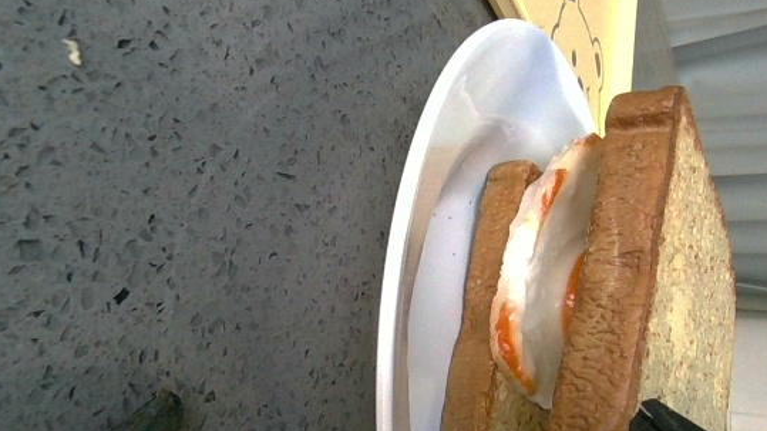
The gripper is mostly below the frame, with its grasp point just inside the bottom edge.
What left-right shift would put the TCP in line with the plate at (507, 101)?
3.9 centimetres right

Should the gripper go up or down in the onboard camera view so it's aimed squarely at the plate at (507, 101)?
up

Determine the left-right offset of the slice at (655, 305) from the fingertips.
7.0 centimetres right

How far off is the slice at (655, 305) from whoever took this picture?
14.6 centimetres

